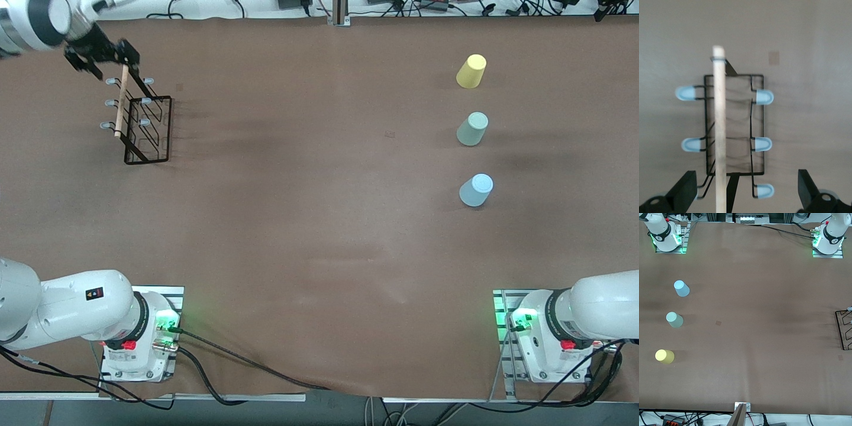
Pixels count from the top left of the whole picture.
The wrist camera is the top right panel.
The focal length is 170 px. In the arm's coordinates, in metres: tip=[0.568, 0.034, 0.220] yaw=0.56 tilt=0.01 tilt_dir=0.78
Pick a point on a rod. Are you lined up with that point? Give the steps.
Rod: pixel (719, 133)
Where the gripper would land: (753, 127)
Gap right in the picture ≈ -0.037 m
Gap up in the picture ≈ 0.028 m, ignoring height (the point only appears below the landing spot because of the viewpoint)
Picture right, in the arm's axes = (cos(yaw), sin(yaw)) = (cos(0.56), sin(0.56)) = (0.847, 0.531)
Picture up, in the arm's axes = (-sin(yaw), cos(yaw)) = (-0.531, 0.847)
Move = gap right * picture right + gap up * picture up = -0.037 * (0.847, 0.531) + 0.028 * (-0.531, 0.847) = (-0.046, 0.004) m
Goal = tip + move = (0.568, 0.034) + (-0.046, 0.004) = (0.522, 0.038) m
Distance to move = sqrt((-0.046)^2 + 0.004^2) = 0.046 m
Lined up (within 0.02 m)? 0.046 >= 0.02, so no
